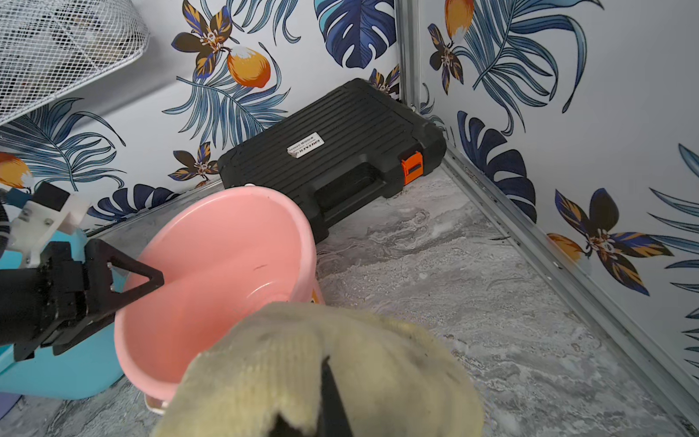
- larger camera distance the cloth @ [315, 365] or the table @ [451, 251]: The table
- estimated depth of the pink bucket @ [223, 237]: 37.1 centimetres
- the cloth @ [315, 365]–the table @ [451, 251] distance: 40.8 centimetres
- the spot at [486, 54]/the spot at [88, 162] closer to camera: The spot at [486, 54]
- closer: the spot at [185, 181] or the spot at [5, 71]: The spot at [5, 71]
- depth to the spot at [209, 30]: 49.0 centimetres
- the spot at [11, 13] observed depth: 32.4 centimetres
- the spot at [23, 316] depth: 21.3 centimetres
